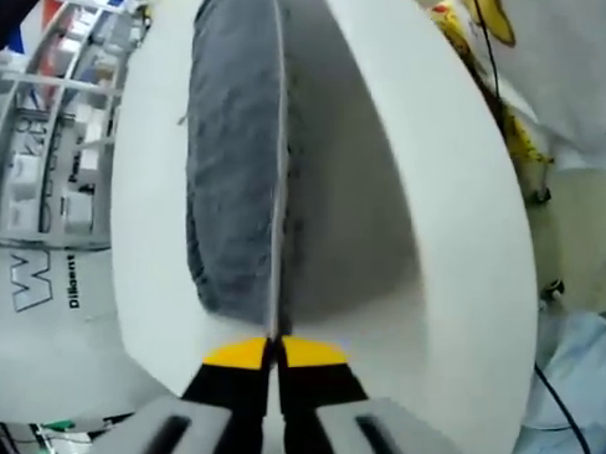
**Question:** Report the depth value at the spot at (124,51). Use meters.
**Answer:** 2.047 meters

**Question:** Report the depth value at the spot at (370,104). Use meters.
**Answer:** 0.223 meters

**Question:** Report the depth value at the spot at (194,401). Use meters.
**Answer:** 0.060 meters

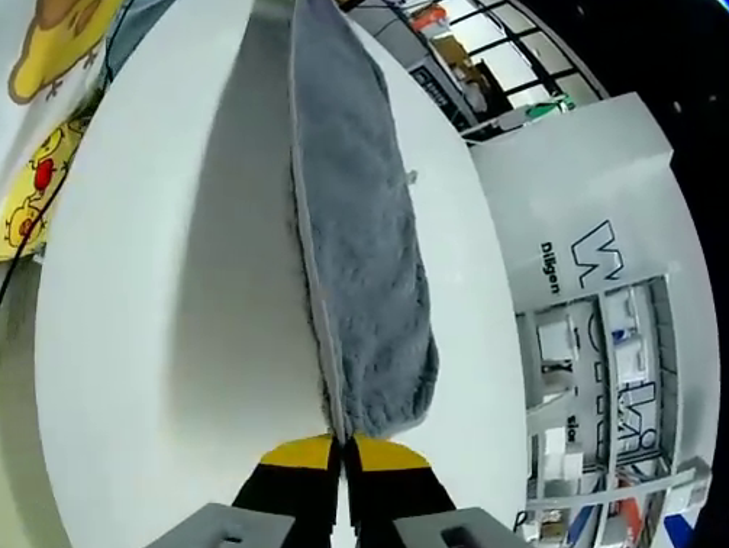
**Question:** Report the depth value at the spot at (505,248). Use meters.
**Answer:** 2.496 meters

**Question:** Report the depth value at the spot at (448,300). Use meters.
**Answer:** 0.489 meters

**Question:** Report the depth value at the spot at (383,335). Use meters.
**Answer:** 0.296 meters

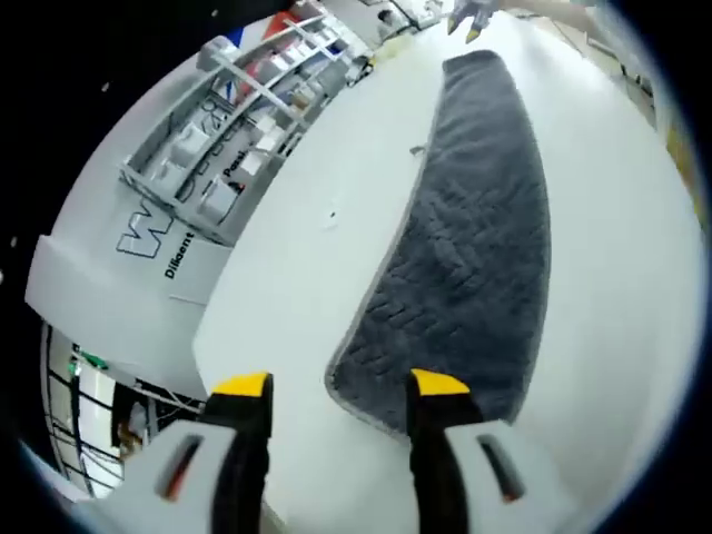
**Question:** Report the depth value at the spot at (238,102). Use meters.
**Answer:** 2.190 meters

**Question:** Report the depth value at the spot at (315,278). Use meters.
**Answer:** 0.377 meters

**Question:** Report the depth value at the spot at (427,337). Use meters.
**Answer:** 0.192 meters

